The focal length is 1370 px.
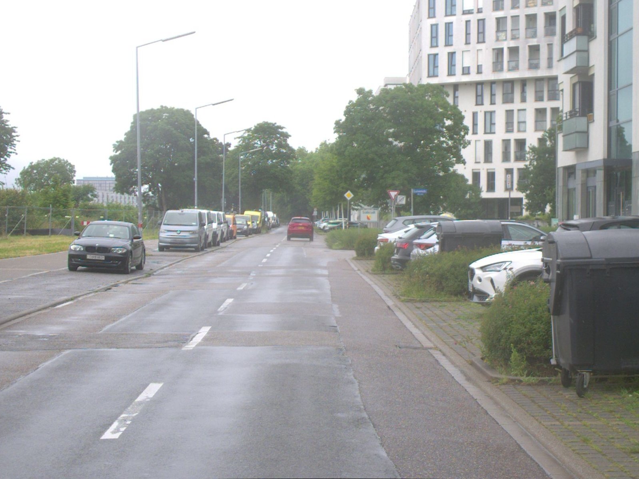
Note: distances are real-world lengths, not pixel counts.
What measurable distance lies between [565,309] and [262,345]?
5852mm

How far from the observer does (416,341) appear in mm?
19494

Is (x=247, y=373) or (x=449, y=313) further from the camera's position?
(x=449, y=313)

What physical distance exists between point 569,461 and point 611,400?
3242mm

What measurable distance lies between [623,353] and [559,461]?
266 cm

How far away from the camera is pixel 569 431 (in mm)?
10867

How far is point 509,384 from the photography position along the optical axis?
13.6 metres

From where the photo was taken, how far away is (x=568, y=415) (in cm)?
1172

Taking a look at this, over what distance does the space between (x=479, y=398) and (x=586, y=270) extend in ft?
6.48

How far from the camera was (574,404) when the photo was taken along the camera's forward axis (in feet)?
40.7

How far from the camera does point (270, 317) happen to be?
21.9 m

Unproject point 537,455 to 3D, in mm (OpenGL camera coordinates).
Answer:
(1583, -1559, -9933)

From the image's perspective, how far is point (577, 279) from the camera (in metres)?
11.8

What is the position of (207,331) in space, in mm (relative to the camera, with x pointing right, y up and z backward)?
(-1592, -1304, -19411)

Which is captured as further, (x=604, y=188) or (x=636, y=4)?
(x=604, y=188)

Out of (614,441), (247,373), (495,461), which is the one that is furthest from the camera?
(247,373)

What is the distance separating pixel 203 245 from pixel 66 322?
4122cm

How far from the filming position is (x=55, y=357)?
16022 mm

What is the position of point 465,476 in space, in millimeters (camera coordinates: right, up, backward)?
(922, -1487, -8622)

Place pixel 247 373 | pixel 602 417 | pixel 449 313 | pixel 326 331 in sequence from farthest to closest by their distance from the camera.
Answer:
pixel 449 313 → pixel 326 331 → pixel 247 373 → pixel 602 417

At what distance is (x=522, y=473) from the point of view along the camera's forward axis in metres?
9.08

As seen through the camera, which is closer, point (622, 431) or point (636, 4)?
point (622, 431)

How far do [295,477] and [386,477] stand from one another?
22.1 inches
